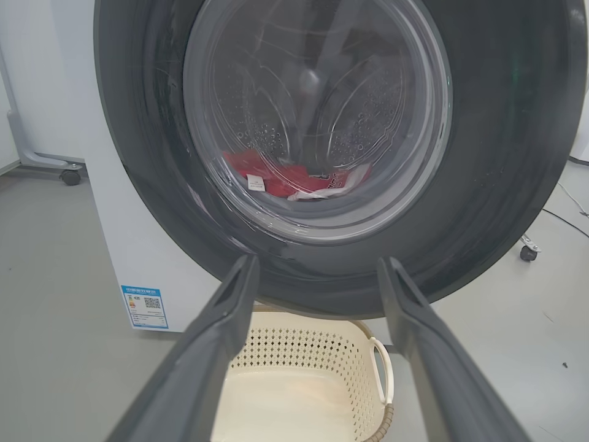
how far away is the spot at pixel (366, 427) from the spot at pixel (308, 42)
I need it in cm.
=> It's about 50.5 cm.
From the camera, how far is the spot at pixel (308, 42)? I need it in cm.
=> The spot at pixel (308, 42) sits about 33.1 cm away.
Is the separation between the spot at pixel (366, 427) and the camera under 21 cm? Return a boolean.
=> false
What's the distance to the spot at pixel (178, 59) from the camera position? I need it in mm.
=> Roughly 313 mm from the viewpoint.
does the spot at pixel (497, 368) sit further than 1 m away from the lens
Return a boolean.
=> false
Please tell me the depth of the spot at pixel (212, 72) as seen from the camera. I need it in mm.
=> 339 mm, roughly.
